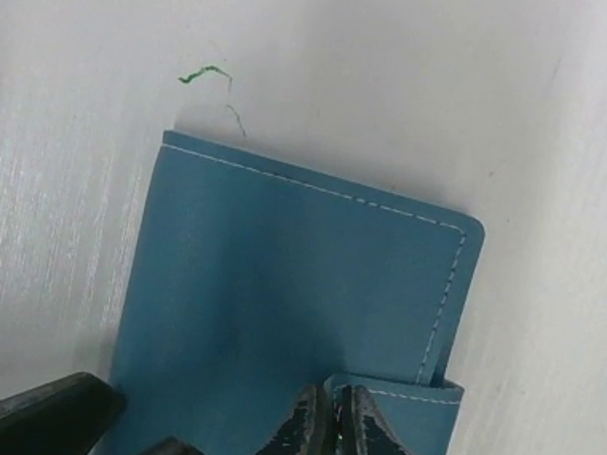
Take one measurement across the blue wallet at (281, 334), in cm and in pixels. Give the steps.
Physical size ≈ 7.7 cm
Edge pixels: (126, 299), (442, 370)
Size in pixels = √((442 - 126)² + (370 - 299)²) = 324 px
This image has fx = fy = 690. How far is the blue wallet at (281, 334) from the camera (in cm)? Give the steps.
Distance from the camera = focal length × physical size / size in pixels = 690 × 7.7 / 324 = 16.4 cm
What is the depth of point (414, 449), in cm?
17.7
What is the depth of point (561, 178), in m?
0.178
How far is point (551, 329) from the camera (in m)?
0.189
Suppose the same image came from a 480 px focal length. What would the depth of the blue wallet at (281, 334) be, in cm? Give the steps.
Distance from the camera = focal length × physical size / size in pixels = 480 × 7.7 / 324 = 11.4 cm
